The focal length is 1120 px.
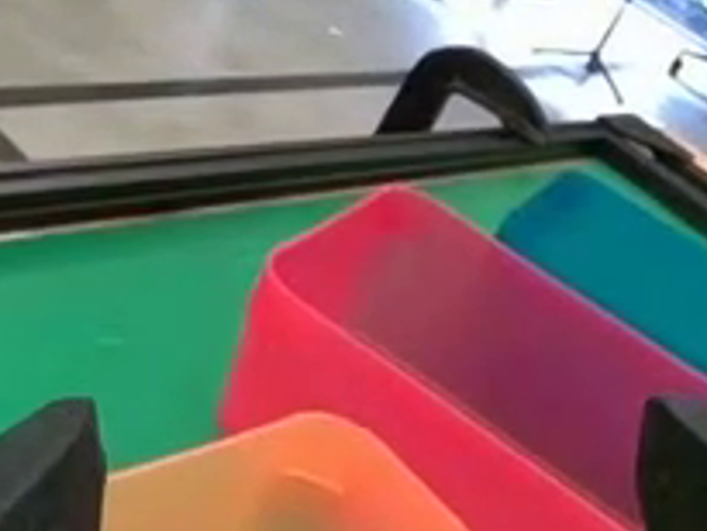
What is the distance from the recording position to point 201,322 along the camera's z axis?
45.5 cm

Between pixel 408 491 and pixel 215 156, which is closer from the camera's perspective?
pixel 408 491

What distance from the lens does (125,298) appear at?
445 millimetres

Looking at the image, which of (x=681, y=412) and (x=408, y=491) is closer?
(x=681, y=412)

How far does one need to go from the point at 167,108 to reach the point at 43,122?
1.139ft

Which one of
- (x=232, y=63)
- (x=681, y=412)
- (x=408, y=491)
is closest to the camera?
(x=681, y=412)

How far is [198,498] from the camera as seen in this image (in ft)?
0.993

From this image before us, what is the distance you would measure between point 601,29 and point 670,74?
0.947 ft

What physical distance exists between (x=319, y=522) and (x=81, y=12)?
238.4 centimetres

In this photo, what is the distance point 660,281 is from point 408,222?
5.74 inches

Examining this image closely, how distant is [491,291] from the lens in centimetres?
45.3

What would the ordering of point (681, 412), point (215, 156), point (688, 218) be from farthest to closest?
point (688, 218), point (215, 156), point (681, 412)

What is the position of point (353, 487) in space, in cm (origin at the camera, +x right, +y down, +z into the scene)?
(-0.1, 6.5, 32.7)

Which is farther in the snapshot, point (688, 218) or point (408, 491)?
point (688, 218)

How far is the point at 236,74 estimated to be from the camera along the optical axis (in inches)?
103.69

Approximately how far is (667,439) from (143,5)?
276.6cm

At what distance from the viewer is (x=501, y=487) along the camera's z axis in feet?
1.131

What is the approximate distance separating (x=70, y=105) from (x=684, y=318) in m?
1.782

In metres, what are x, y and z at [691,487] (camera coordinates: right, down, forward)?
(0.029, 0.019, 0.098)

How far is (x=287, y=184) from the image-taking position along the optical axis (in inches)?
22.42

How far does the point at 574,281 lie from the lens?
0.570 meters

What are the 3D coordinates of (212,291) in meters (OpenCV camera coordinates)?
(-0.062, 0.011, 0.478)

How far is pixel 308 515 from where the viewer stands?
13.20 inches
